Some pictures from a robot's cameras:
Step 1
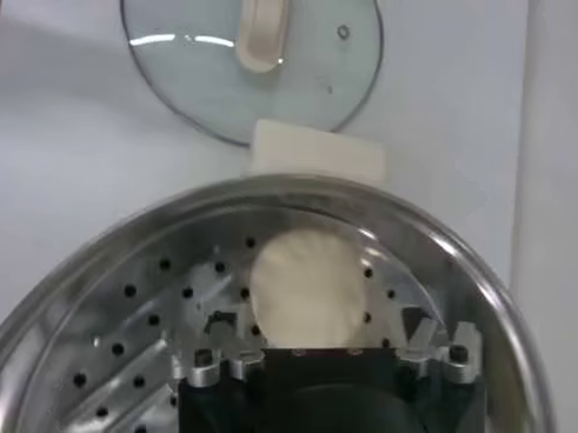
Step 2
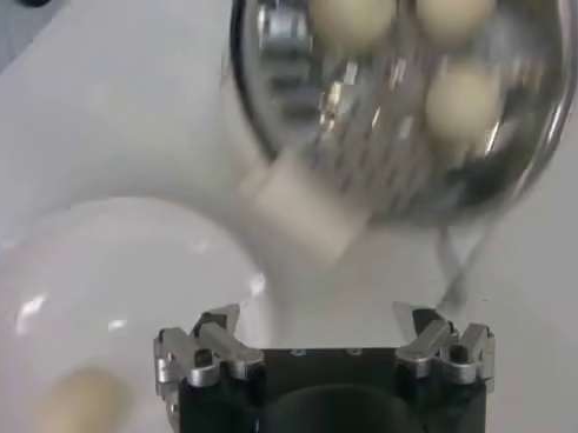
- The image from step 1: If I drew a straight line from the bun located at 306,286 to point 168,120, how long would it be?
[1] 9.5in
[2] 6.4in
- 1
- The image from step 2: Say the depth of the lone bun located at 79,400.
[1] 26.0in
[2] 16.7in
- 2
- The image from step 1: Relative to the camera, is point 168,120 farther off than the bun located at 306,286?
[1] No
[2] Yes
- 2
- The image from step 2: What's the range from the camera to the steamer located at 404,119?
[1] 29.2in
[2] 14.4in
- 2
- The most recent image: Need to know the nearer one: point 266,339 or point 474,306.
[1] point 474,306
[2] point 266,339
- 2
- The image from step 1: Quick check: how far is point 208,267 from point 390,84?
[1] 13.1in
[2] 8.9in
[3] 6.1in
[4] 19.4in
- 1
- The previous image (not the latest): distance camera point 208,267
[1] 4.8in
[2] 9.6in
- 2
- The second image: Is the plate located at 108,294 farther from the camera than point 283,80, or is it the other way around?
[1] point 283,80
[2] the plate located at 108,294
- 2
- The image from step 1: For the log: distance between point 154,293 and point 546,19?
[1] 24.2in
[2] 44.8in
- 1
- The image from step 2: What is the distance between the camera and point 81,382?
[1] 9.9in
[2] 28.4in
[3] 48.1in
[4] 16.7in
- 4
